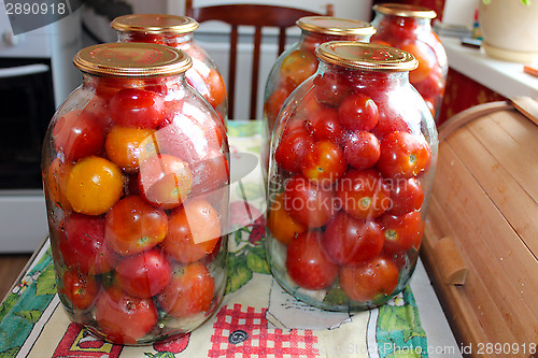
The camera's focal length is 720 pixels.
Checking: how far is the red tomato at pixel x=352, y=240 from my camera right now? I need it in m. Roughly 0.612 m.
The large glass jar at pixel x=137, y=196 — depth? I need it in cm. Roughly 55.9 cm.
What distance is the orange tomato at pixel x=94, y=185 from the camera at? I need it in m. Roughly 0.547 m.
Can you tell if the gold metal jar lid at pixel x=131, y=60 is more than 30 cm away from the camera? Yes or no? Yes.
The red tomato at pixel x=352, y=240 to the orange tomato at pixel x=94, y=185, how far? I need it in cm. Roughly 21.9 cm.
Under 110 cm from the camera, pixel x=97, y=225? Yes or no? Yes.
